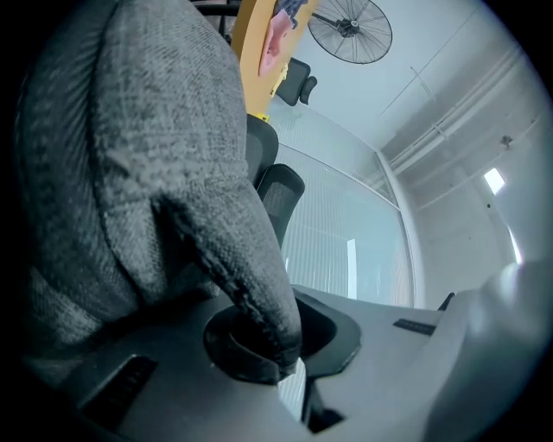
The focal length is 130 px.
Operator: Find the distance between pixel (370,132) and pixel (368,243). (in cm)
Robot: 189cm
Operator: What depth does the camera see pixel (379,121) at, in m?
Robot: 1.38m
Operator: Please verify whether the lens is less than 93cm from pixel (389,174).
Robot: nope
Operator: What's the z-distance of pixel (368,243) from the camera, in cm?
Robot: 79cm
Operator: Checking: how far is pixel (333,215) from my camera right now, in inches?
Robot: 30in
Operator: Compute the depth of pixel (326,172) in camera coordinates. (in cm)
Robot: 88cm
